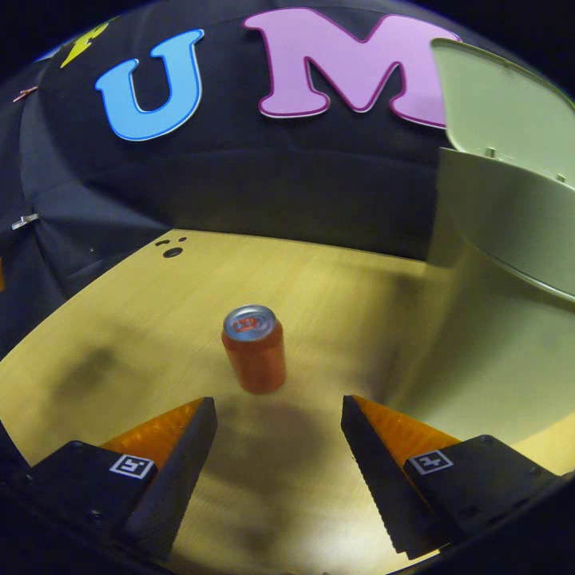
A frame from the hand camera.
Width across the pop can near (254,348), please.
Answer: 5.4 centimetres
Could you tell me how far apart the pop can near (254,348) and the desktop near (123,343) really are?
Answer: 28.4 centimetres
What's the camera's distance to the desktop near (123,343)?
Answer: 37.7 centimetres
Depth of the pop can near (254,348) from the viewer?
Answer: 22.8 centimetres
